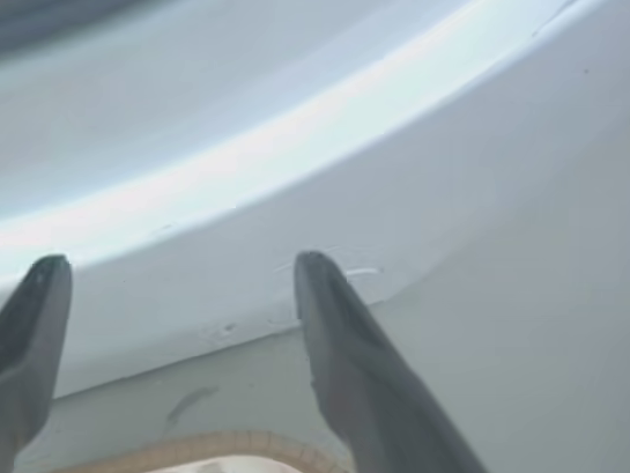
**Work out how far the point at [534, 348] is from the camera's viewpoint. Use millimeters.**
approx. 533 mm

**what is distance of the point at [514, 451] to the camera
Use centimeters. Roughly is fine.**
approx. 48 cm

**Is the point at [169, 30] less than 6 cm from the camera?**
nope

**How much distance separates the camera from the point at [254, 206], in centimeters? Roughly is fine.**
approx. 21 cm

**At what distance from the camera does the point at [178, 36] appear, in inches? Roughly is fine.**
approx. 6 in

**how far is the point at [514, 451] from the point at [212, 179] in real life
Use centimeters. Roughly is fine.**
approx. 39 cm

